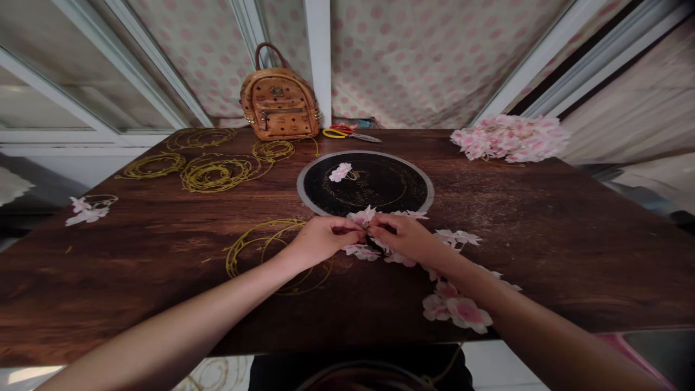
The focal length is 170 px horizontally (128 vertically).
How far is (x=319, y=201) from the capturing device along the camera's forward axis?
1.170ft

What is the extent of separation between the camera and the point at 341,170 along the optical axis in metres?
0.39

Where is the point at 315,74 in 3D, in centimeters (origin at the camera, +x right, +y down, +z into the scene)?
(-6.7, -43.1, 46.4)

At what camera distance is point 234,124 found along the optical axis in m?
0.70

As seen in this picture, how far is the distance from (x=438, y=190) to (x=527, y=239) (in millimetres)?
183

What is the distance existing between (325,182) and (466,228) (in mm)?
308

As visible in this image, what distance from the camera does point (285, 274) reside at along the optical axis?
0.638 ft

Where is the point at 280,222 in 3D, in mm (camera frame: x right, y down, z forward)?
(-109, 72, 314)

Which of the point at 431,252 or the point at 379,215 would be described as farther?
the point at 379,215

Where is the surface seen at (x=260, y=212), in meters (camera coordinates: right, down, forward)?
(-0.155, 0.049, 0.332)

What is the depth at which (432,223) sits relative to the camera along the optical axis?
32.2 cm

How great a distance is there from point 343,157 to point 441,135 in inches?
15.57

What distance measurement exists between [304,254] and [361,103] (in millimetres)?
726

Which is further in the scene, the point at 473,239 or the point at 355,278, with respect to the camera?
the point at 473,239

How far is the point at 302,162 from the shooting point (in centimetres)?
44.9

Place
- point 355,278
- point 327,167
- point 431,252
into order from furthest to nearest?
point 327,167
point 355,278
point 431,252

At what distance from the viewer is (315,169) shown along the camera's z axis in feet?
1.41

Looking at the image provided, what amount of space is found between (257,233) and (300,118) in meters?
0.41

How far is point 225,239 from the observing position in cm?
29.1

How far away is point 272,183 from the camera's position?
39.0cm

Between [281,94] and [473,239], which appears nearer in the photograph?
[473,239]

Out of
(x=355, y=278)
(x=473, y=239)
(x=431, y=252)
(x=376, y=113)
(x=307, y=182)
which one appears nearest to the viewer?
(x=431, y=252)

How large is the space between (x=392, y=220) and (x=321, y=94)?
534mm
